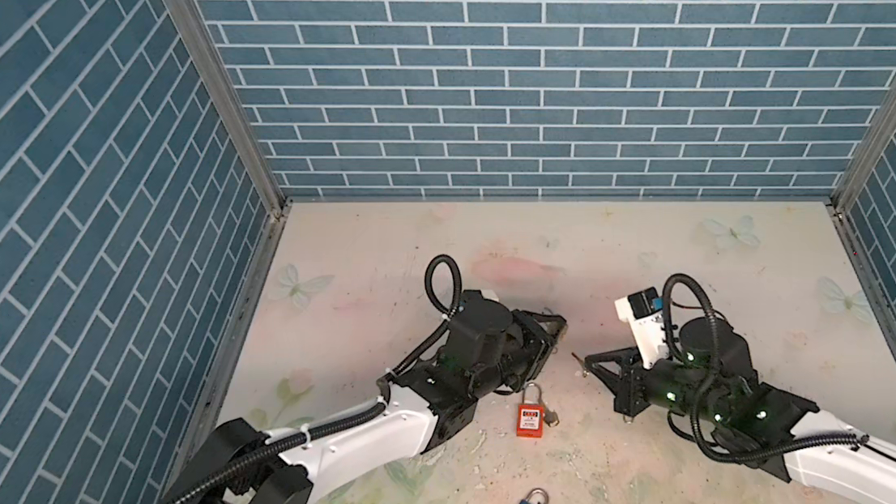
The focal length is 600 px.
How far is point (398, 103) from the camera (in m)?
1.09
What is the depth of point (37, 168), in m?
0.67
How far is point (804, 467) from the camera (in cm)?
57.2
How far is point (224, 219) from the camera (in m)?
1.09
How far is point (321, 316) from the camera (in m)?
1.07
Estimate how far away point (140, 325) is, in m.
0.84
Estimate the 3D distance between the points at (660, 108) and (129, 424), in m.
0.98
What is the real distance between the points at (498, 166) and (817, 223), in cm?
66.3
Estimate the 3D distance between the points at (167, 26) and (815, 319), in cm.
117.7
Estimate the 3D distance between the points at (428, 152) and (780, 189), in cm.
74.2
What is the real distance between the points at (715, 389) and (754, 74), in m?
0.65
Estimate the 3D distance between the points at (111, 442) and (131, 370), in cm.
9.8
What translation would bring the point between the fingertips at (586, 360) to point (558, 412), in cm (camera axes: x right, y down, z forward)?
-3.3, 10.6, 14.1
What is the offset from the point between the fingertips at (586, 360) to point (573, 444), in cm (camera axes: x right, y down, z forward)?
-1.2, 14.7, 10.8
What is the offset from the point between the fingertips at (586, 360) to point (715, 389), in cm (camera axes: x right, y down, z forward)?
12.1, -0.1, -17.3
